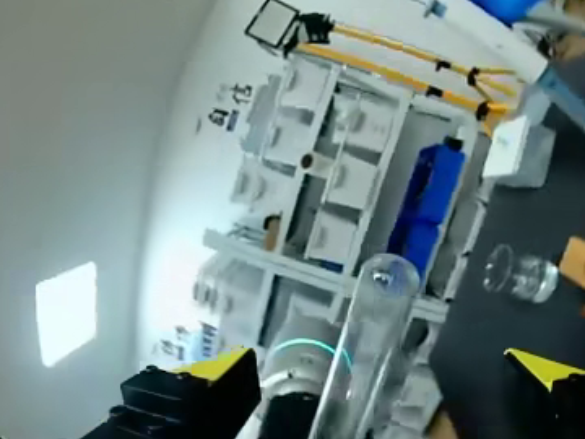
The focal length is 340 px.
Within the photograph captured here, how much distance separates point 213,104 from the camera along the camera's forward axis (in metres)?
2.475

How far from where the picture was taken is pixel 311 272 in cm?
191.7

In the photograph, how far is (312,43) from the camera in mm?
2006

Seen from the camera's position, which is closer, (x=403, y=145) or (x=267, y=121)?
(x=403, y=145)

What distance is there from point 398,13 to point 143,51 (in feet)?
5.906

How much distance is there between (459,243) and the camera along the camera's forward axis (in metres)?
2.009

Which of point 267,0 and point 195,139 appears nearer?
point 267,0

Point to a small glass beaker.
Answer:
[519,272]

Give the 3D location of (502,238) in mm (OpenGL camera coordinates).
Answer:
(377, -32, -536)

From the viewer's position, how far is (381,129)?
5.757 feet

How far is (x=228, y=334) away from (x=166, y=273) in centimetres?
91.5

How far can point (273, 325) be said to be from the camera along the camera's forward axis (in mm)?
2522

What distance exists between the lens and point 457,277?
1843mm

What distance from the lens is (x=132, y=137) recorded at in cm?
224.5

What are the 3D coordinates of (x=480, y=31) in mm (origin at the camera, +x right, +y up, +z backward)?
(149, 166, -230)

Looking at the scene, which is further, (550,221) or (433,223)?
(433,223)

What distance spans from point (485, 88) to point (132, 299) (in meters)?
3.302

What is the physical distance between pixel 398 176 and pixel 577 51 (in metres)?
1.533
